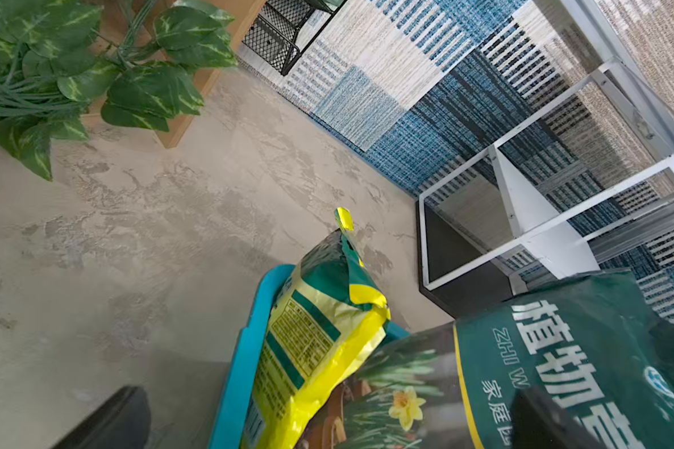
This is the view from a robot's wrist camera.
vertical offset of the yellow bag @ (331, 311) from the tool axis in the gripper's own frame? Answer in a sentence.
It's 7.7 cm down.
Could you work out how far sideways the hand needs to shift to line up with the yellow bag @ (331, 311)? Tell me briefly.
Just about 0.2 cm left.
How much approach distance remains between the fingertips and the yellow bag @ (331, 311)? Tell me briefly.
Approx. 11.3 cm.
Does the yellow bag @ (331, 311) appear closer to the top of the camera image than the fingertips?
Yes.
